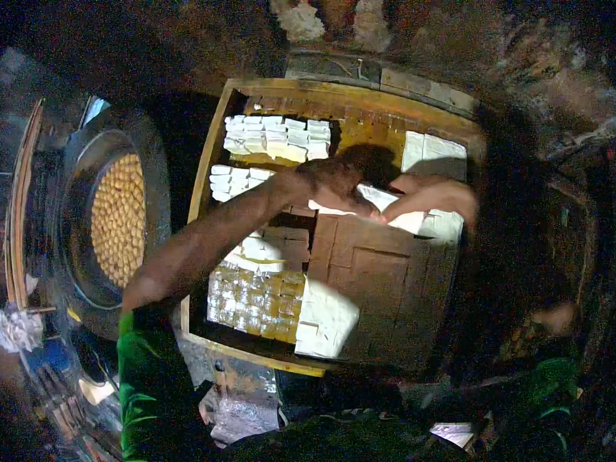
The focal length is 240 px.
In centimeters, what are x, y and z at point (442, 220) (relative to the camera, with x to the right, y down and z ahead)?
(27.7, -2.3, 43.3)

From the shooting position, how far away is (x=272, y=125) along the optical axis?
433 mm

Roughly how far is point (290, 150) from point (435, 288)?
404mm

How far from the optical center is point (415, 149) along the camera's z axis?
439 millimetres

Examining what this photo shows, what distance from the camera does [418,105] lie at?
1.469ft

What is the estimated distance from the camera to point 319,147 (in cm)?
43.2

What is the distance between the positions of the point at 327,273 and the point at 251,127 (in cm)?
33.1

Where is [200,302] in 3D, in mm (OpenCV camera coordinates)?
(-254, 167, 499)

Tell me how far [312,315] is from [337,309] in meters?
0.051

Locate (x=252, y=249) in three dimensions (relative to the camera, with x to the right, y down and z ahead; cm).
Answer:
(-10.5, 3.5, 43.7)

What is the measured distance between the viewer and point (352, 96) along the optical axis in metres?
0.452

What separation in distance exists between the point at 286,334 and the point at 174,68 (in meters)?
1.062

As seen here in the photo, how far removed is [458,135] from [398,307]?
0.414 meters

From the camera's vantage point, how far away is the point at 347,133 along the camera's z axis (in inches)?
18.13

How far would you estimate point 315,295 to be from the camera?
1.492ft

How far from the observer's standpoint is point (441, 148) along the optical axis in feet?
1.430

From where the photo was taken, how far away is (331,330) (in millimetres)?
451

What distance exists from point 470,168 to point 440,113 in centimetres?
14.7
